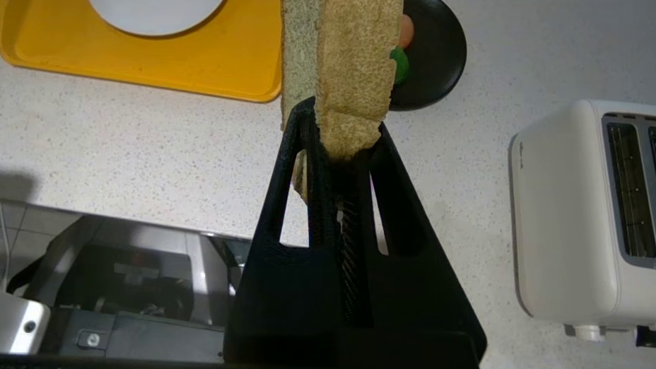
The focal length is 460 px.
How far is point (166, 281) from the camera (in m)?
1.07
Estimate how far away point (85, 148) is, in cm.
57.9
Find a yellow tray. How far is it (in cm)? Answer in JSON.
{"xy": [219, 59], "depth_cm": 62.7}
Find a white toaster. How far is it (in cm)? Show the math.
Position in the image: (621, 250)
Edge pixels: (603, 101), (631, 328)
Size in the image = sqrt((631 - 603)**2 + (328 - 101)**2) = 229 px
True size ~ 21.5 cm
Distance from the camera = focal length * true size / size in the image = 460 * 21.5 / 229 = 43.2 cm
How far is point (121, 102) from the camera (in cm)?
60.1
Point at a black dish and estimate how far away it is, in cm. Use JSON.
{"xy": [436, 52], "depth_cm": 64.3}
